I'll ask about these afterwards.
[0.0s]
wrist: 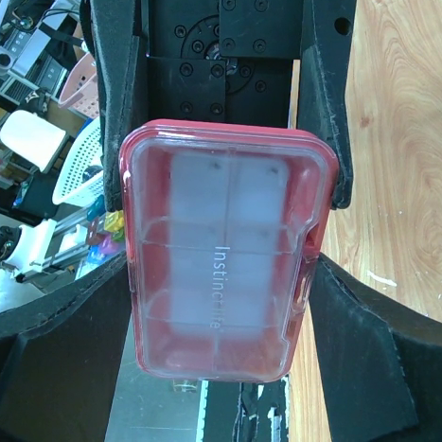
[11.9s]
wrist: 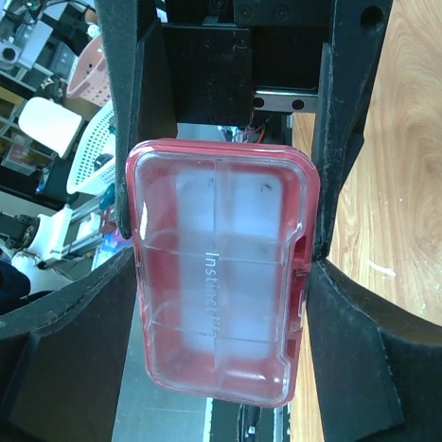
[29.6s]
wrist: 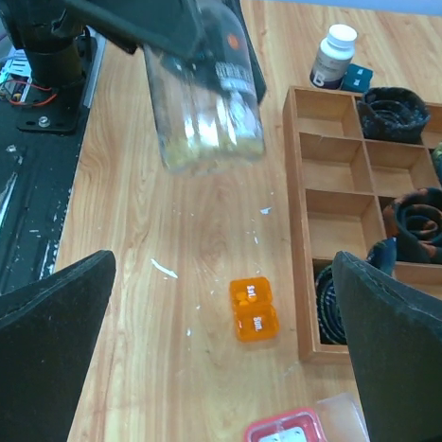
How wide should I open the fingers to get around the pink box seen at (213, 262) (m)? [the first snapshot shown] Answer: 0.064
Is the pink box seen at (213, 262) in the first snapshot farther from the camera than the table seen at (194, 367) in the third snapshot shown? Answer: nope
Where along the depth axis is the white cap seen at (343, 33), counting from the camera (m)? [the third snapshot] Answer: 0.507
